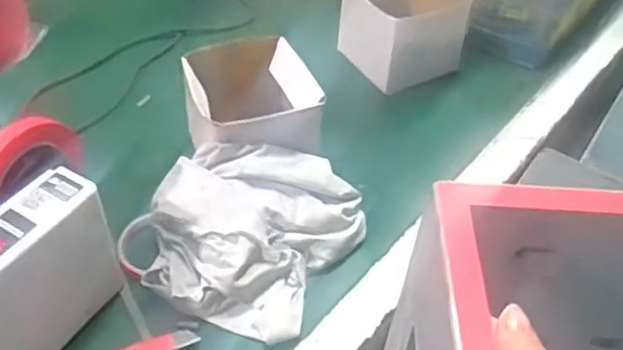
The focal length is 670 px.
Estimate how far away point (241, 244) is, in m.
0.650
